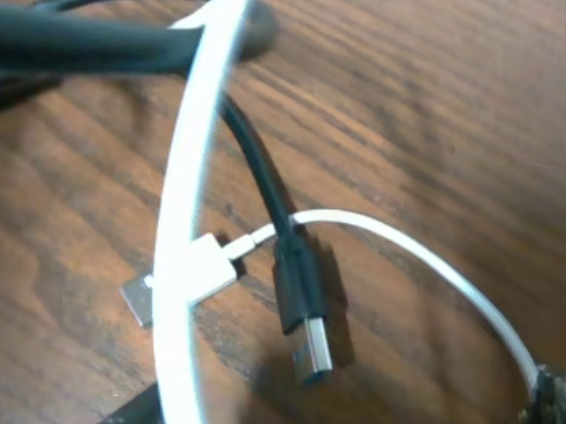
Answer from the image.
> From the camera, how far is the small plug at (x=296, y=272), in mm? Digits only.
133
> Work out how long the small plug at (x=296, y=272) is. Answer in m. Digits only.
0.036
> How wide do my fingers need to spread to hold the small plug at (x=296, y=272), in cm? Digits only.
1.2
